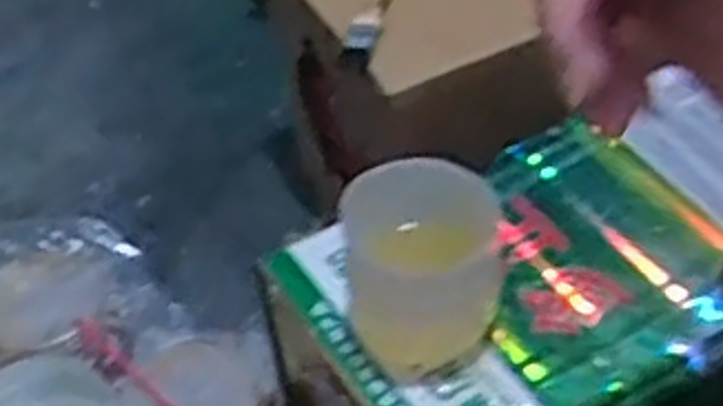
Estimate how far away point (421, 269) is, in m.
0.700
